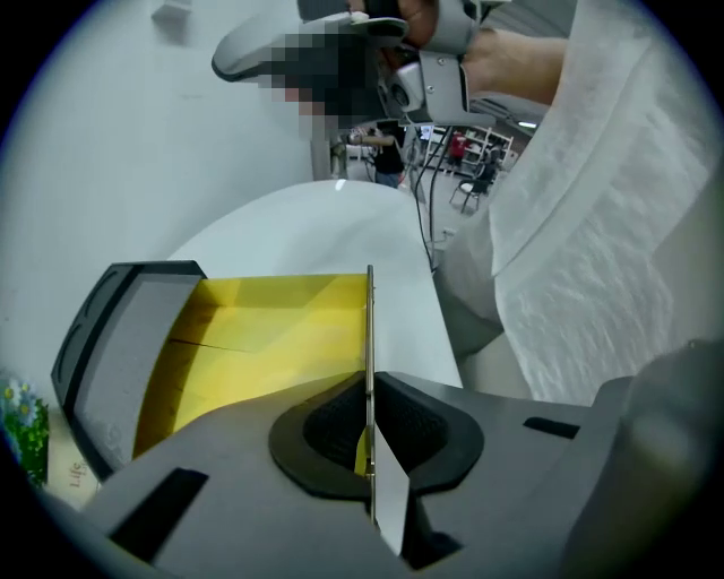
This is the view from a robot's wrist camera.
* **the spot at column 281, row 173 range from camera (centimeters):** 69.9
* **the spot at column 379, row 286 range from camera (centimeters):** 21.4
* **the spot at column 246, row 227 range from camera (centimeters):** 30.3
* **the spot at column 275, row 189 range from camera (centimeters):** 68.3
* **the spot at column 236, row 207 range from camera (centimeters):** 46.6
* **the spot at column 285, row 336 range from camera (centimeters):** 14.8
